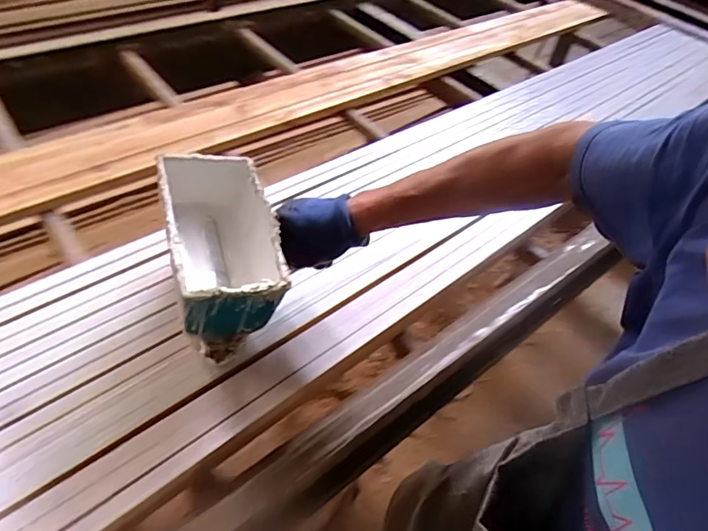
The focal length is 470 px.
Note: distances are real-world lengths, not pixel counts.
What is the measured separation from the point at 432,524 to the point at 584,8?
1.765 meters

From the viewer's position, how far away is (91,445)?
475mm

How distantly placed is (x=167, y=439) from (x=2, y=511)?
0.475ft

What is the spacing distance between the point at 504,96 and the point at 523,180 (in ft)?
2.209

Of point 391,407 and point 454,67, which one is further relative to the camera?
point 454,67

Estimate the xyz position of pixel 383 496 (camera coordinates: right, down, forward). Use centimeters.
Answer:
(8.1, 62.7, 128.2)

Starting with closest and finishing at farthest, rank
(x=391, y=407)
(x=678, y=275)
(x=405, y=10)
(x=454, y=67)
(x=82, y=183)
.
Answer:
(x=678, y=275) → (x=391, y=407) → (x=82, y=183) → (x=454, y=67) → (x=405, y=10)

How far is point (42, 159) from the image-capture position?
80.6 cm

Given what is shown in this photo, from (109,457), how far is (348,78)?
933mm

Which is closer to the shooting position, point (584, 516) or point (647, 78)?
point (584, 516)

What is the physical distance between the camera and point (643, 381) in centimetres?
25.0

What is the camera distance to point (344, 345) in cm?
57.4

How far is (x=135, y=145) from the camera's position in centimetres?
85.1

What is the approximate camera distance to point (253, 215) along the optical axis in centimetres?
53.4

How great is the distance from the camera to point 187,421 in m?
0.492

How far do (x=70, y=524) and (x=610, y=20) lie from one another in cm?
202.6

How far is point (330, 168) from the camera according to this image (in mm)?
809

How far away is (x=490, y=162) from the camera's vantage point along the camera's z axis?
465mm

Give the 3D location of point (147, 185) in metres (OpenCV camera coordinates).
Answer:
(-0.351, -0.137, 0.809)

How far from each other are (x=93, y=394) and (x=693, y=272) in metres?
0.541

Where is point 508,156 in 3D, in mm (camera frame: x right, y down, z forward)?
(151, -107, 459)

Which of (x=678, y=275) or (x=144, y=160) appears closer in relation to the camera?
(x=678, y=275)

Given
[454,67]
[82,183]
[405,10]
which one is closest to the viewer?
[82,183]
